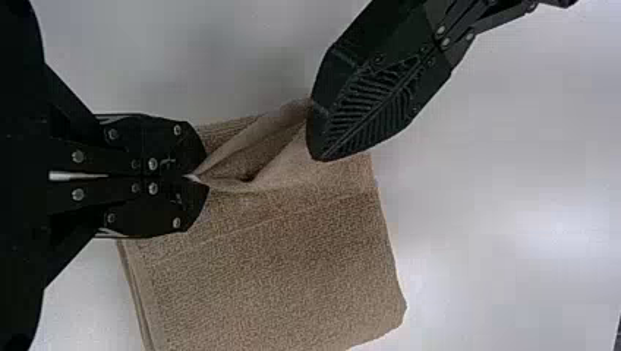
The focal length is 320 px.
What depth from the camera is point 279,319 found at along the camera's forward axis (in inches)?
9.43

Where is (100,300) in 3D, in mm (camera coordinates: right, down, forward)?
(-148, 87, 217)

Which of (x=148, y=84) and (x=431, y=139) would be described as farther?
(x=431, y=139)

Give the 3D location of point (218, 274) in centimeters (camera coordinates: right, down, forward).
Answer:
(-6.9, 7.2, 22.6)

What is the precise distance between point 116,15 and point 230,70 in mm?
71

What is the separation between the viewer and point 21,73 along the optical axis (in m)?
0.089

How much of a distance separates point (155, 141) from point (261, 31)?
0.114m

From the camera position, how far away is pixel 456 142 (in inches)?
11.90

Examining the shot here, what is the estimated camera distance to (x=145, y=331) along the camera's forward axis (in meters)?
0.215

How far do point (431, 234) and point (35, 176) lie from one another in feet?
0.996

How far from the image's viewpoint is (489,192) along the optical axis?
0.333 m

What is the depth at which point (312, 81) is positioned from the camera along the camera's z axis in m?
0.239

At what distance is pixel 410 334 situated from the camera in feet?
1.098

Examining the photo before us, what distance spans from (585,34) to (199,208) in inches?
16.52

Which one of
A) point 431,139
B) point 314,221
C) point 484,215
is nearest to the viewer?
point 314,221

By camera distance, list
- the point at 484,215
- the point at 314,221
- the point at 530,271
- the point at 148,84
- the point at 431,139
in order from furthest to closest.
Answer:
the point at 530,271, the point at 484,215, the point at 431,139, the point at 314,221, the point at 148,84

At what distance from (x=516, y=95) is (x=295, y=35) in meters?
0.236

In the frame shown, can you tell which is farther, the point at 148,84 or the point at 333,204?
the point at 333,204

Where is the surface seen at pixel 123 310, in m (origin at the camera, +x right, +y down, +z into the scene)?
(-0.136, 0.097, 0.224)

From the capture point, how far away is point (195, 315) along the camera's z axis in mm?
224

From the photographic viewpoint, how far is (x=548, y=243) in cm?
39.0

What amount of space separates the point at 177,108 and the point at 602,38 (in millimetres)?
440

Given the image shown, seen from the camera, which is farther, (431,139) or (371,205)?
(431,139)
